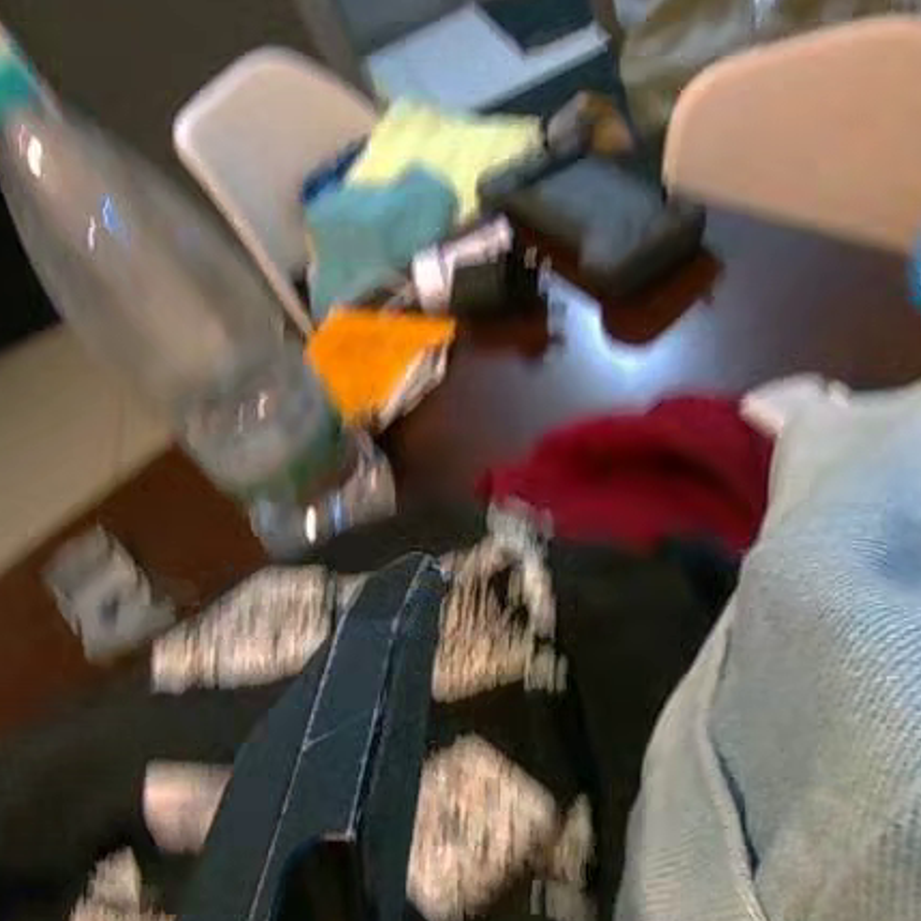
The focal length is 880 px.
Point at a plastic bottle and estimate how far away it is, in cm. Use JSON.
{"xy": [117, 262], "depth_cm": 34.7}
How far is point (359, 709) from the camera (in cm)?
8.0
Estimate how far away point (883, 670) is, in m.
0.076
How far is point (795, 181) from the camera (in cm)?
70.8
